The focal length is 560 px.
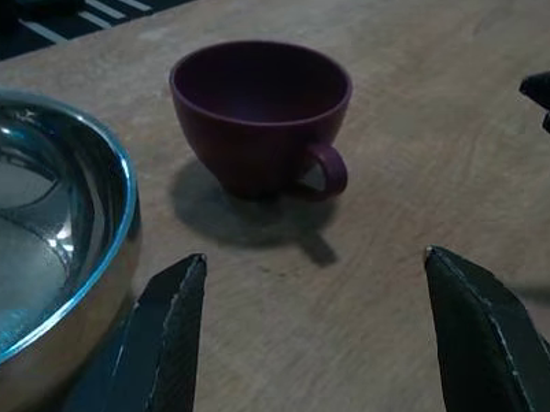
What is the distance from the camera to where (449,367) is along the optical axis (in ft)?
0.304

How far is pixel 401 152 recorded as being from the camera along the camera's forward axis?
1.106 ft

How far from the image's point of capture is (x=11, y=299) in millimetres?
225

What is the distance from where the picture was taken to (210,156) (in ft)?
0.891

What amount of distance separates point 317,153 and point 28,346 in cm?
15.9

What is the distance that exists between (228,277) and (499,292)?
0.172 metres

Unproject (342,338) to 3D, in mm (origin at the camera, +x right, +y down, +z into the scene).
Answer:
(27, 53, 226)

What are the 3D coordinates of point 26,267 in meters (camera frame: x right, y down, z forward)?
(-0.105, 0.026, 0.235)

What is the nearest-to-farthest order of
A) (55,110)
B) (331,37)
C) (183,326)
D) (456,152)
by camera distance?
(183,326) → (55,110) → (456,152) → (331,37)

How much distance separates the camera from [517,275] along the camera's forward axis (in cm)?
26.1

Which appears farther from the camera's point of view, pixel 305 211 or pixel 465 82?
pixel 465 82

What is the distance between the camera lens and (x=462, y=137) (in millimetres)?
355

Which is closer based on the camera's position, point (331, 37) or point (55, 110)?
point (55, 110)

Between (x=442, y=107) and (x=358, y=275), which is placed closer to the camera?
(x=358, y=275)

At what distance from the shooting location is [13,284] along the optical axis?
0.755 feet

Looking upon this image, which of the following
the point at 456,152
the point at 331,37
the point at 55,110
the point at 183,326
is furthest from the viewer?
the point at 331,37

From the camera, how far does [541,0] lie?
0.574 metres

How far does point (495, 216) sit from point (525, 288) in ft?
0.165

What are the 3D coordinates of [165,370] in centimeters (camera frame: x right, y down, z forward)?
(-1.5, 2.2, 7.5)

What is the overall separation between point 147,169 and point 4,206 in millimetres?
79

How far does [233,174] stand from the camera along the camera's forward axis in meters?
0.278

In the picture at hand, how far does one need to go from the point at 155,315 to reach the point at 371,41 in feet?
1.407

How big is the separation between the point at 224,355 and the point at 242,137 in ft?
0.316
